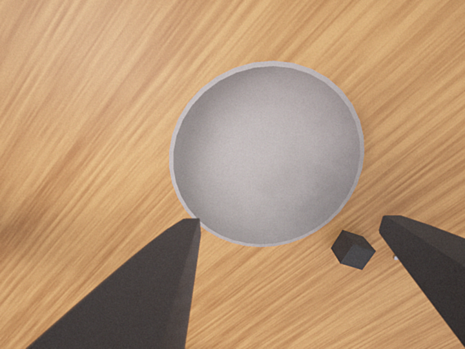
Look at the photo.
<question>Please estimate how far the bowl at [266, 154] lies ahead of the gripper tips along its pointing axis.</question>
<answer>About 11.4 cm</answer>
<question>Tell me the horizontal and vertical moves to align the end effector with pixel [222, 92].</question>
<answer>Left: 3.0 cm and up: 4.4 cm</answer>
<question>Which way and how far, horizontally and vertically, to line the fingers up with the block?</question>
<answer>Right: 9.0 cm and down: 9.5 cm</answer>
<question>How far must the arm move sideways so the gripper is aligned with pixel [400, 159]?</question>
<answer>Right: 13.0 cm</answer>
